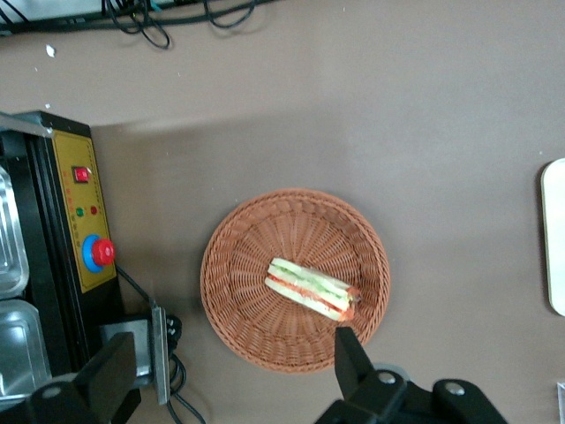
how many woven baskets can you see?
there's one woven basket.
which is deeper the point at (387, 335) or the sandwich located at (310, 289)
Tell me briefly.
It would be the point at (387, 335).
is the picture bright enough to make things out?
yes, it's lit well enough to see things clearly.
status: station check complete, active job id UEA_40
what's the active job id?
the active job id is UEA_40.
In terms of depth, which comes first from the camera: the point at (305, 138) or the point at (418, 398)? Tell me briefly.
The point at (418, 398) is closest.
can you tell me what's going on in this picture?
a sandwich sits in a round woven basket on a grey-beige surface, with a black and yellow control box on the left and black gripper parts along the bottom edge.
